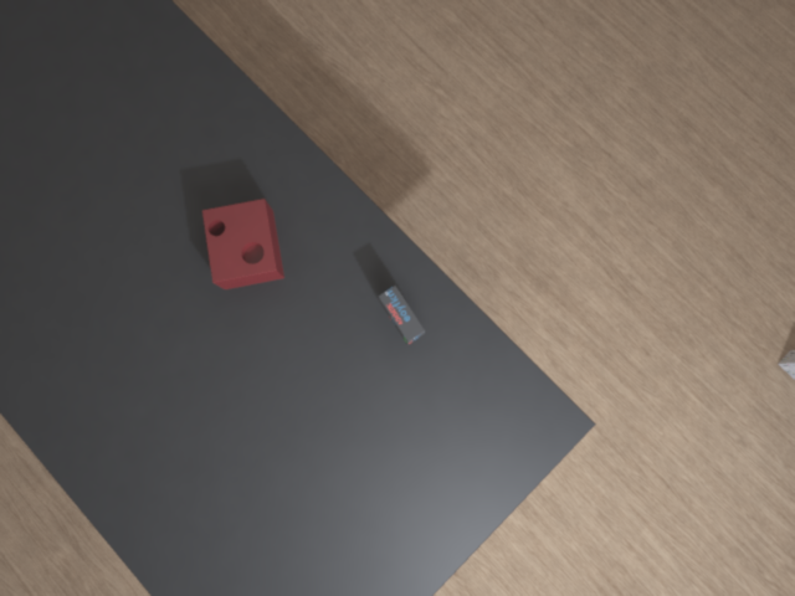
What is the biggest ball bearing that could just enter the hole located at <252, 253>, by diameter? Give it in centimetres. 3.6 cm
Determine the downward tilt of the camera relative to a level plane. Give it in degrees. 81 deg
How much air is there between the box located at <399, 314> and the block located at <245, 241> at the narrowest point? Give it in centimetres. 16.5 cm
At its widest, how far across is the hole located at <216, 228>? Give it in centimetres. 2.7 cm
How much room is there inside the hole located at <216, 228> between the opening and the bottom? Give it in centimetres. 3.5 cm
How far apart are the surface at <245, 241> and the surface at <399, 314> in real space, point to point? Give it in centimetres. 27.0 cm
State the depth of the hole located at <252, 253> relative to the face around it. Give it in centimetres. 1.6 cm
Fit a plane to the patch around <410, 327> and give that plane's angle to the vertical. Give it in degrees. 90 deg
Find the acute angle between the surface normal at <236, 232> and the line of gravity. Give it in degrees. 0 deg
